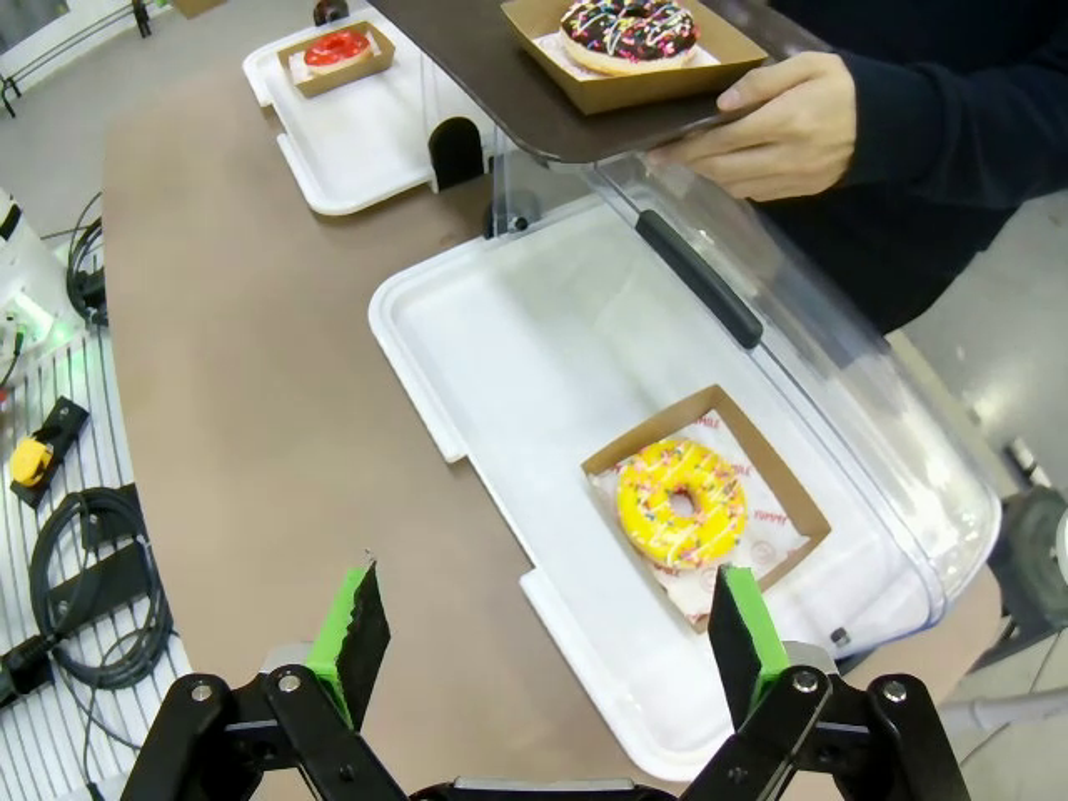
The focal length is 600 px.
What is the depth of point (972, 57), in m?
0.32
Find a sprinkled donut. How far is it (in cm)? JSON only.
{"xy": [618, 37], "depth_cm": 33.0}
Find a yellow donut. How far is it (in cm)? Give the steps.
Position in the image: (670, 468)
Edges: (654, 445), (707, 562)
Apparent size = √((707 − 654)² + (562 − 445)²) = 128 px
Real size ≈ 9.0 cm
Depth = focal length × real size / apparent size = 600 × 9.0 / 128 = 42.2 cm
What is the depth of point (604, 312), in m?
0.51
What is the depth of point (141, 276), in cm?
54.9
